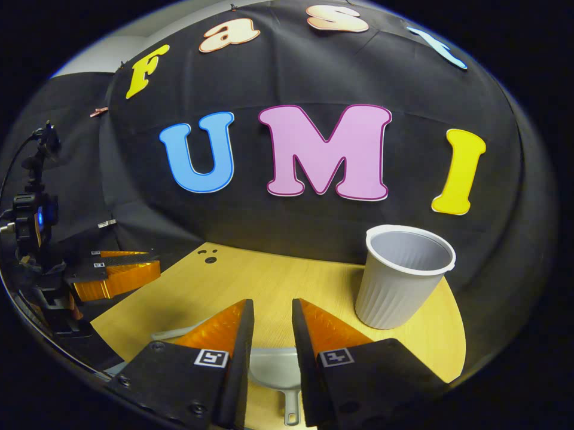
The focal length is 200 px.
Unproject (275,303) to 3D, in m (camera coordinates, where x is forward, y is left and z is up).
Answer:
(0.489, 0.029, -0.286)

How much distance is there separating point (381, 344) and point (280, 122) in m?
0.510

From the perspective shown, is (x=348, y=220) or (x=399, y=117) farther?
(x=348, y=220)

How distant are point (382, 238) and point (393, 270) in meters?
0.163

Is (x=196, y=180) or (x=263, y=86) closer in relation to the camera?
(x=263, y=86)

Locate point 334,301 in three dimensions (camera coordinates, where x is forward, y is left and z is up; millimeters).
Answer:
(491, -143, -282)

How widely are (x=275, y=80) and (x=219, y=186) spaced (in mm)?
402

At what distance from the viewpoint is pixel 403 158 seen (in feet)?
1.328

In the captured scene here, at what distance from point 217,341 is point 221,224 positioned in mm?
600

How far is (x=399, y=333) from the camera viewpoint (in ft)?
1.109

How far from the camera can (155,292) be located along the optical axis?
1.528 feet

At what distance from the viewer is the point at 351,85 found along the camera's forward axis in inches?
13.53

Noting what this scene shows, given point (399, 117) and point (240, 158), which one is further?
point (240, 158)

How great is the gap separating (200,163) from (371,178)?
1.665 feet

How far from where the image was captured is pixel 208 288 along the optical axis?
1.748ft

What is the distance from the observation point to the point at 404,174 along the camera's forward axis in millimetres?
425

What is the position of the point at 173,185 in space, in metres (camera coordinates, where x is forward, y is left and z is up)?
(0.560, 0.382, 0.118)

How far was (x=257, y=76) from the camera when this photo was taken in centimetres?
37.9

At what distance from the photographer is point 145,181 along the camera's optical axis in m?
0.547

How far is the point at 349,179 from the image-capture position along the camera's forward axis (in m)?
0.475

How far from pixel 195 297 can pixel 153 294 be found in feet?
0.501
